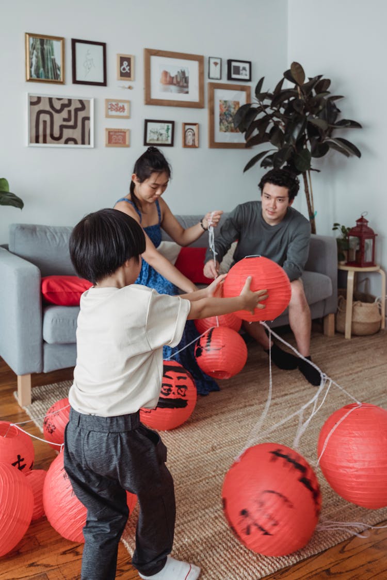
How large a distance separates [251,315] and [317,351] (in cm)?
171

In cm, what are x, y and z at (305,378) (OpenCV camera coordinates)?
(60, 48, 283)

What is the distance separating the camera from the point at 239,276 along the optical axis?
5.49 feet

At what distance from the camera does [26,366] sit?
8.01ft

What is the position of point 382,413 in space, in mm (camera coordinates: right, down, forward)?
(537, 352, 1486)

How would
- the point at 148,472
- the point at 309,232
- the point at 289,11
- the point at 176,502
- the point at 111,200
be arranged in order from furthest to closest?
the point at 289,11, the point at 111,200, the point at 309,232, the point at 176,502, the point at 148,472

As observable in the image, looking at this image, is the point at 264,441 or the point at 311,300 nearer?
the point at 264,441

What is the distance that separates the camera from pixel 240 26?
3.91 metres

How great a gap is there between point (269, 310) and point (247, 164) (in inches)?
93.8

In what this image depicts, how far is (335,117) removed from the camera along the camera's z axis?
11.8 ft

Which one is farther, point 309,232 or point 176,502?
point 309,232

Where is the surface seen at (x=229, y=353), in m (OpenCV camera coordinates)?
(0.15, 0.27, 2.21)

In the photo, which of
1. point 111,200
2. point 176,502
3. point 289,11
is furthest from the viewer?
point 289,11

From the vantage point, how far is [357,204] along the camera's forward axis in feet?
12.6

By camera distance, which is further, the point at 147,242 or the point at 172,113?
the point at 172,113

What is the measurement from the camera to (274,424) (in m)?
2.28

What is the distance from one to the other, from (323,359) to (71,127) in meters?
2.11

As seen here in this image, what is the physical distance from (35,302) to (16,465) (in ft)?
3.04

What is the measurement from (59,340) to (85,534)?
1.29m

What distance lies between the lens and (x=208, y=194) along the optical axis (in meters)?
3.93

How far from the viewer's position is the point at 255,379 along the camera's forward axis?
2.82 meters

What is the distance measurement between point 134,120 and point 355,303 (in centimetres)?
194

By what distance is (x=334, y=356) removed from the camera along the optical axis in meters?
3.16
